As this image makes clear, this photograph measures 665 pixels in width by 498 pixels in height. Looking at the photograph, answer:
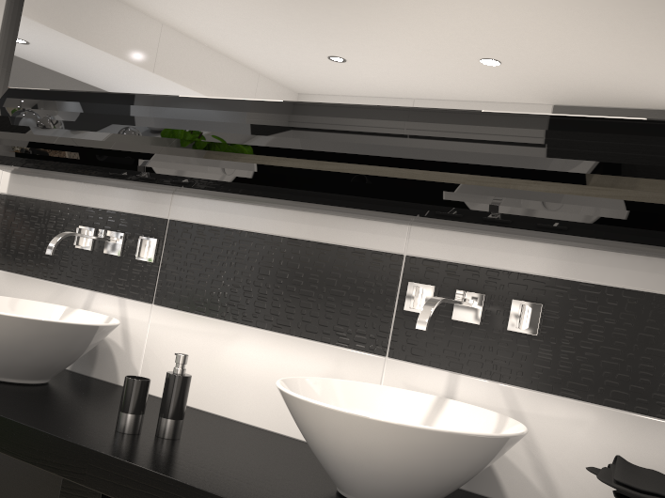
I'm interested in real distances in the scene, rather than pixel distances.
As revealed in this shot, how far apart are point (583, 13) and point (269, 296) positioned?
117 centimetres

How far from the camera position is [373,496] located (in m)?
1.70

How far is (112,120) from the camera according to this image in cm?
251

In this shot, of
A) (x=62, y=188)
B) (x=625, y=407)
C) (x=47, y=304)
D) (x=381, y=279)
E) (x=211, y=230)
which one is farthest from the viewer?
(x=62, y=188)

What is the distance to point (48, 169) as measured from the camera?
2830mm

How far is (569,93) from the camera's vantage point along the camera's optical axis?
1779 mm

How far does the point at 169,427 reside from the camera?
2.05m

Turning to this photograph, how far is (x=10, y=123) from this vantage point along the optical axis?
2771mm

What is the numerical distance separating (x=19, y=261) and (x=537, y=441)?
1974mm

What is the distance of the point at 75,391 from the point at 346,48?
127 centimetres

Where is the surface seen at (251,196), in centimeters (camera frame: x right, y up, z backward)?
(-23, 15, -239)

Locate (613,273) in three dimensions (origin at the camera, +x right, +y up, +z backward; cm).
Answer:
(66, -6, -194)

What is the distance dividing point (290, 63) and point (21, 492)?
157 cm

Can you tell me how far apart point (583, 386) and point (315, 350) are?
0.75 metres

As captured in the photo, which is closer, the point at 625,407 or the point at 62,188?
the point at 625,407

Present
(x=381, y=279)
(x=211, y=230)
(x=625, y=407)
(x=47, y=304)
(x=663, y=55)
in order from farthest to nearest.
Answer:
(x=47, y=304)
(x=211, y=230)
(x=381, y=279)
(x=625, y=407)
(x=663, y=55)

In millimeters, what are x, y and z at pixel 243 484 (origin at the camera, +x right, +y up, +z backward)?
(-187, -495, -1745)

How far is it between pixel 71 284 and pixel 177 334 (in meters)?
0.51

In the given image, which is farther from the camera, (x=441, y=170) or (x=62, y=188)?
(x=62, y=188)

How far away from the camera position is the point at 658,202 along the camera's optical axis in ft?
5.57

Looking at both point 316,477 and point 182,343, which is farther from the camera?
point 182,343

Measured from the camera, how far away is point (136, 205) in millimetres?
2762

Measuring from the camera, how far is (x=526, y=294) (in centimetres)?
204
